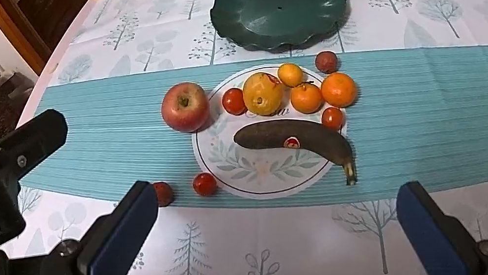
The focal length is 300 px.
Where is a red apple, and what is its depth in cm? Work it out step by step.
Location: (184, 106)
Opposite edges: (185, 82), (185, 132)
Size in pixels = 132 - 82 = 50 px
True size ≈ 6.5 cm
Depth = focal length × true size / size in pixels = 300 × 6.5 / 50 = 39.0 cm
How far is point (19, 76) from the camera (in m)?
1.156
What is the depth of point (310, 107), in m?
0.379
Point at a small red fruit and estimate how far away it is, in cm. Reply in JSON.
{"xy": [164, 193], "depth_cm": 33.2}
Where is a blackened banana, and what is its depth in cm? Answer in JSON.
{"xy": [296, 143], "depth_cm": 34.7}
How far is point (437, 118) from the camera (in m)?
0.361
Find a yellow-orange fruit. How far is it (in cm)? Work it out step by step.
Location: (263, 94)
Opposite edges: (257, 115), (268, 74)
Size in pixels = √((268 - 257)² + (115 - 74)²) = 42 px
True size ≈ 5.4 cm
Depth = focal length × true size / size in pixels = 300 × 5.4 / 42 = 38.6 cm
